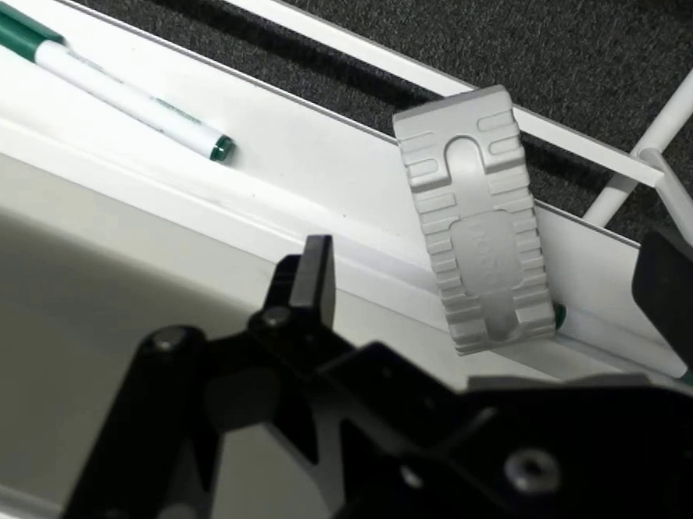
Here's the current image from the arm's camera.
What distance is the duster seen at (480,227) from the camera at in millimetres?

230 mm

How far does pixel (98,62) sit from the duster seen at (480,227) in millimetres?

214 mm

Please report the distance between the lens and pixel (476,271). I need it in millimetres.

237 mm

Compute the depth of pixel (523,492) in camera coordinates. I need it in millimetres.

68 mm

